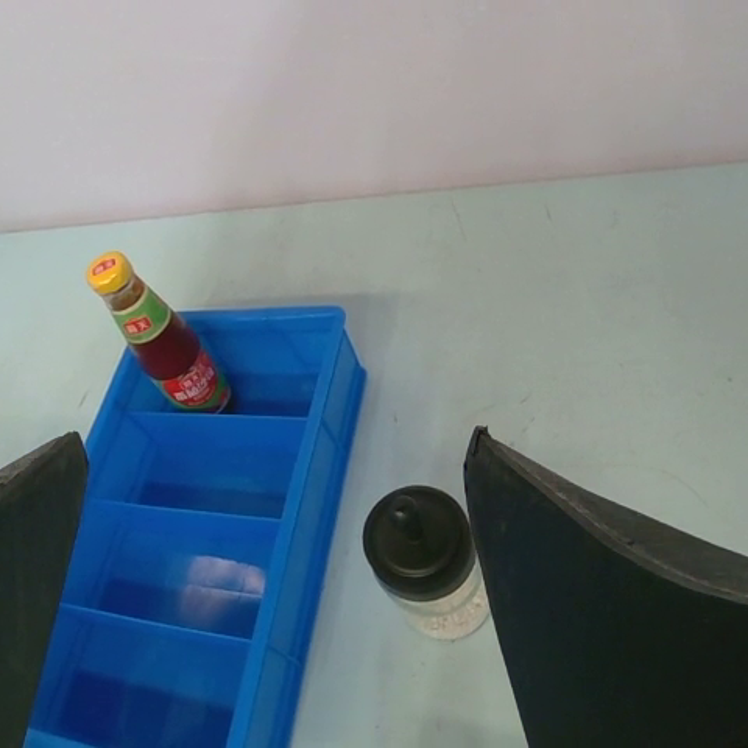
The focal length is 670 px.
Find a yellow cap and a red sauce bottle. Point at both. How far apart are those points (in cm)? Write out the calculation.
Yellow cap: pixel (111, 273), depth ≈ 47.7 cm
Red sauce bottle: pixel (165, 346), depth ≈ 52.5 cm
Gap across the image ≈ 5.9 cm
Depth gap = 52.5 - 47.7 = 4.8 cm
Straight-line distance = √(gap across the image² + depth gap²) = √(5.9² + 4.8²) = 7.6 cm
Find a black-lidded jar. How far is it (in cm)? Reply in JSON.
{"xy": [418, 546], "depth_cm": 37.4}
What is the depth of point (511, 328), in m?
0.566
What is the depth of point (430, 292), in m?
0.619
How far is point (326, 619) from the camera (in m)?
0.480
